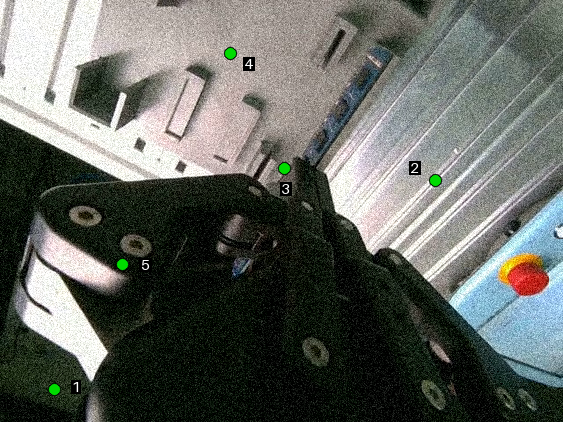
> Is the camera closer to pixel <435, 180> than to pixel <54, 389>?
yes
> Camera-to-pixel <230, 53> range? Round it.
10 inches
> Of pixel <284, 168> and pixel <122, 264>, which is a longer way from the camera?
pixel <284, 168>
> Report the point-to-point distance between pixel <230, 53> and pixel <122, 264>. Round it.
9 inches
